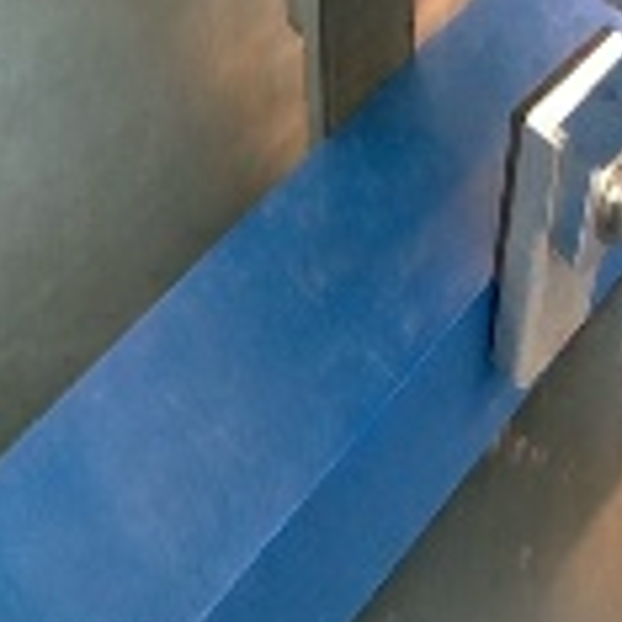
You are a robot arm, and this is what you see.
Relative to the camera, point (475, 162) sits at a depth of 0.160 m.
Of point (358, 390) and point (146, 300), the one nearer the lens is point (358, 390).
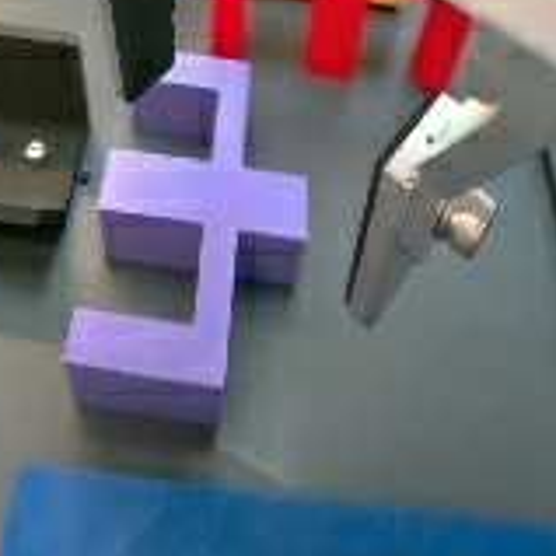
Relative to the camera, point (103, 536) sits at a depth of 0.183 m.
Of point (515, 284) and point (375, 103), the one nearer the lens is point (515, 284).
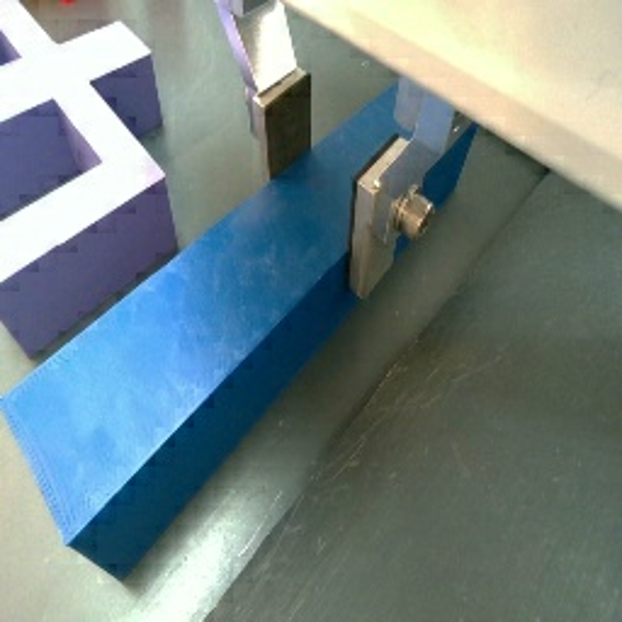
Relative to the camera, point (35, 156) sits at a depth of 0.170 m.
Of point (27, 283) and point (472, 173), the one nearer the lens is point (27, 283).
